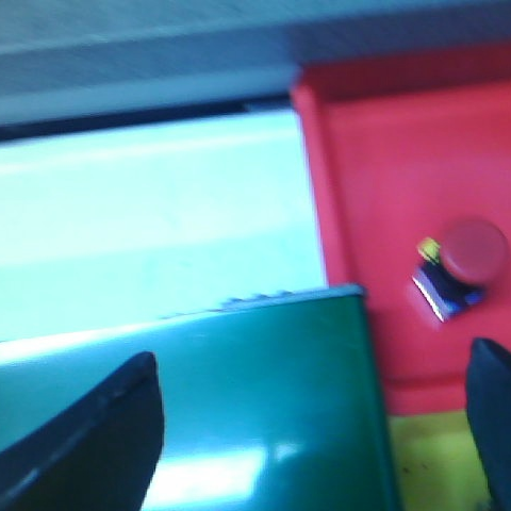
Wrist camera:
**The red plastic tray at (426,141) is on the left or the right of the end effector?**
Right for the red plastic tray at (426,141).

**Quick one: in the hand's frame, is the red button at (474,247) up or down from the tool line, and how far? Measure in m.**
You'd move 0.033 meters down.

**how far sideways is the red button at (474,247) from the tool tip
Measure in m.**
About 0.087 meters right.

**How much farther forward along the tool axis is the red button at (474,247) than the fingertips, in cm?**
That'd be 17.3 centimeters.

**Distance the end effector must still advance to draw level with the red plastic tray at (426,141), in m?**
Around 0.312 meters to go.

